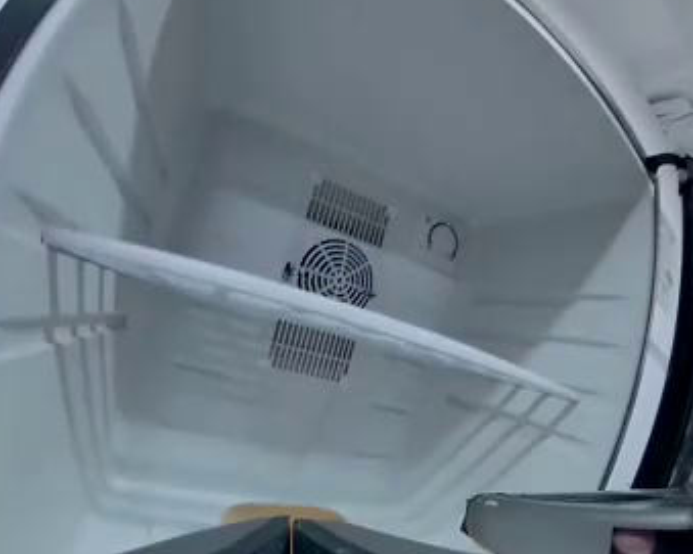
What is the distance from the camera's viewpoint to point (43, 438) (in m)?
0.094

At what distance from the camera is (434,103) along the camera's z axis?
242 mm

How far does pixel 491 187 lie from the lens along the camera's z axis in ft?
1.045

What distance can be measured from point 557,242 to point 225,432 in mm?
383

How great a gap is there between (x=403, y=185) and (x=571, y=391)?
262mm

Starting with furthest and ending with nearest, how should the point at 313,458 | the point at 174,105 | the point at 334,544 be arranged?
the point at 313,458, the point at 174,105, the point at 334,544

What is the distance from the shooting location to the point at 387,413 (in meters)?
0.333

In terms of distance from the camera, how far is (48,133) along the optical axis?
0.076 m

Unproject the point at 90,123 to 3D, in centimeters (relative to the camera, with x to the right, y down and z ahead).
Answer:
(-10.0, -7.0, 10.1)

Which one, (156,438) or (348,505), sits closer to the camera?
(156,438)

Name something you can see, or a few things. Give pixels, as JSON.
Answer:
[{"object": "wire shelf", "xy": [324, 315]}]

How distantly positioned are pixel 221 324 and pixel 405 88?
0.249m

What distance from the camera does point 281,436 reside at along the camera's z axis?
0.280 metres

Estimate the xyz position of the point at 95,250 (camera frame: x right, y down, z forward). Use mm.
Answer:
(-92, -15, 95)

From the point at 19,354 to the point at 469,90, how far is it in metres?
0.305

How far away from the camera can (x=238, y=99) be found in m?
0.268

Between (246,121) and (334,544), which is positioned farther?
(246,121)

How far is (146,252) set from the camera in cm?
10.1
